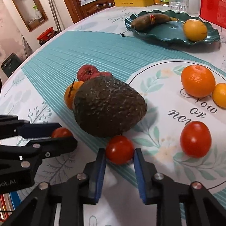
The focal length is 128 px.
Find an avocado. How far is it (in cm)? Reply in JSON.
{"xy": [109, 105], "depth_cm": 10.3}
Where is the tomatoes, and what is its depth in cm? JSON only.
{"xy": [195, 139], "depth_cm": 10.1}
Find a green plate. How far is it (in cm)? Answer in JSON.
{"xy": [211, 35], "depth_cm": 19.7}
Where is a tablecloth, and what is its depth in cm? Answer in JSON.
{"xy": [160, 108], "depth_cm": 15.1}
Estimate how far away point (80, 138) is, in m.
0.15
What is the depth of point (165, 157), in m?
0.12
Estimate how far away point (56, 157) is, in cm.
14.5
